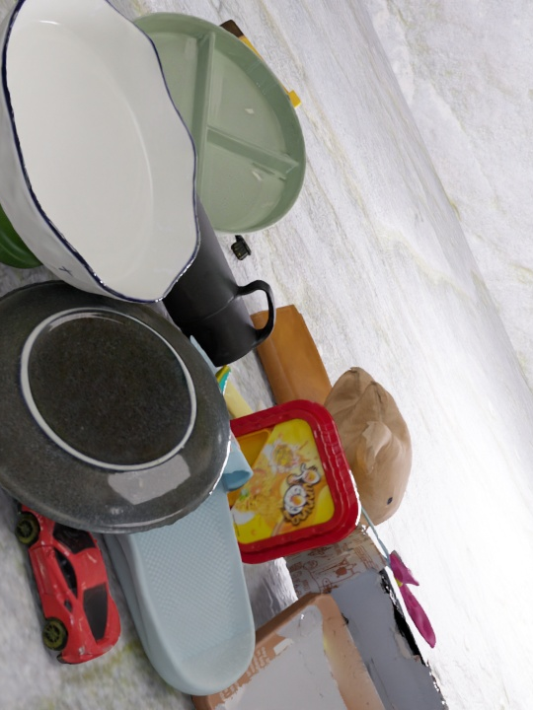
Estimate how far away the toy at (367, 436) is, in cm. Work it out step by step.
Edges: (346, 370), (398, 509)
Actual size ≈ 13.8 cm
Size in pixels = √((398 − 346)² + (509 − 370)²) = 148 px
Focal length ≈ 910 px
Distance = focal length × actual size / size in pixels = 910 × 13.8 / 148 = 84.9 cm
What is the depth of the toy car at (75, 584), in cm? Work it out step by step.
Edges: (28, 508), (69, 664)
Actual size ≈ 9.4 cm
Size in pixels = √((69 − 28)² + (664 − 508)²) = 161 px
Distance = focal length × actual size / size in pixels = 910 × 9.4 / 161 = 53.1 cm
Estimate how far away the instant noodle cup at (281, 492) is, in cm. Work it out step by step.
Edges: (267, 408), (306, 550)
Actual size ≈ 12.3 cm
Size in pixels = √((306 − 267)² + (550 − 408)²) = 147 px
Distance = focal length × actual size / size in pixels = 910 × 12.3 / 147 = 76.1 cm
